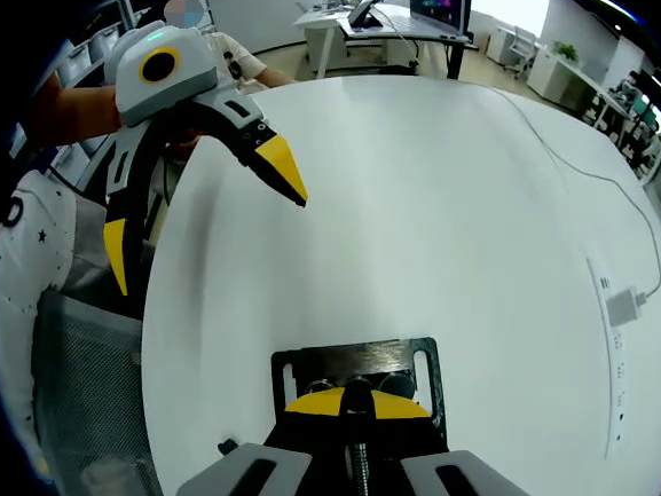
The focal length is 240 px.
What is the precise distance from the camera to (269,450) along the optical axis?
0.049m

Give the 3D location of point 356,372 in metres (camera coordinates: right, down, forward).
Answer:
(0.016, 0.079, 0.139)

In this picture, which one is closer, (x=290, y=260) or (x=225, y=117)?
(x=225, y=117)

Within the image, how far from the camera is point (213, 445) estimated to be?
6.13 inches

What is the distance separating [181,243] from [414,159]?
309mm

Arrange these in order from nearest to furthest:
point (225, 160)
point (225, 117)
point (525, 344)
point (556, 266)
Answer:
point (225, 117) < point (525, 344) < point (556, 266) < point (225, 160)

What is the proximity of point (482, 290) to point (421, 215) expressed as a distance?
0.099 meters

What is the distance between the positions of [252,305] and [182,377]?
113 mm

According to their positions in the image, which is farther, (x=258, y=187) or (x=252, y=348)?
(x=258, y=187)

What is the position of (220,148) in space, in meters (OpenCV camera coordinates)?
(-0.182, -0.167, 0.350)

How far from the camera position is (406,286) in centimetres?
20.7

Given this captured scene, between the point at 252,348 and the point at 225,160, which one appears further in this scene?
the point at 225,160

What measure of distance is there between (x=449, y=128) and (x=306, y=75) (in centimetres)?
252.9

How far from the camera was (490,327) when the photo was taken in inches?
7.01

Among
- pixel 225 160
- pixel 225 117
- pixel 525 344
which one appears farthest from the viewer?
pixel 225 160

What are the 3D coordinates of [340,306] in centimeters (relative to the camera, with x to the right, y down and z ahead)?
(0.9, 5.1, 20.7)

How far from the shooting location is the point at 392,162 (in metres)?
0.281

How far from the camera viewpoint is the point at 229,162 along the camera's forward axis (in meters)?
0.326

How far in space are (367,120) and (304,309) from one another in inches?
11.24

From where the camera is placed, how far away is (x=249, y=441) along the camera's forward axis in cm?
15.7

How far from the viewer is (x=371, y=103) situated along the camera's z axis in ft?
1.165

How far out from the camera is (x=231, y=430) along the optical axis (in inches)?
6.43

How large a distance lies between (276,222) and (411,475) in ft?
0.815
